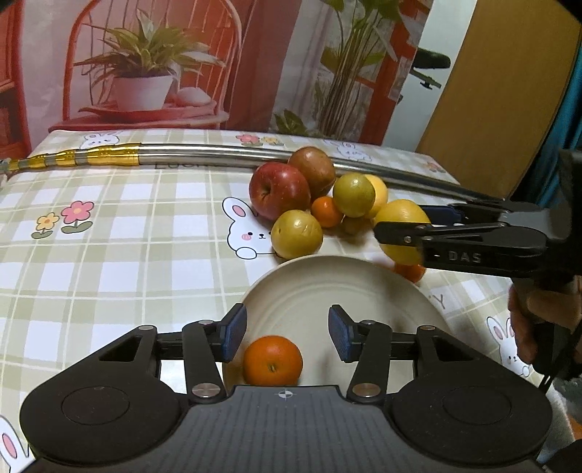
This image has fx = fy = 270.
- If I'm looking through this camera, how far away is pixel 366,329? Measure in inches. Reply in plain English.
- From the viewpoint of this photo, pixel 366,329 is 4.0 in away.
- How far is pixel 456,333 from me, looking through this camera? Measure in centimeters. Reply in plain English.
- The distance from the camera to pixel 456,333 is 23.8 cm.
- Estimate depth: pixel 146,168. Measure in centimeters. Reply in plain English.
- Pixel 146,168 sits 31.4 cm from the camera.
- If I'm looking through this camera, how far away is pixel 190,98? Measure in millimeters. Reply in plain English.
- Along the camera's viewing axis, pixel 190,98 is 543 mm out.
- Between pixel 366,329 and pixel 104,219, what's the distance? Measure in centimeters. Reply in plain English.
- The 3D distance between pixel 366,329 and pixel 104,219 comes to 26.6 cm.
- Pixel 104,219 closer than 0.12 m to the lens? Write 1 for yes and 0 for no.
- 0
